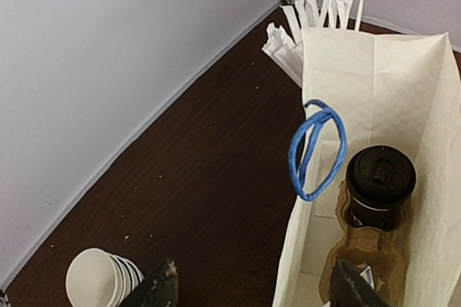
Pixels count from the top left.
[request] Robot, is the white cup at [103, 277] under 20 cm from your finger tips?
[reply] nope
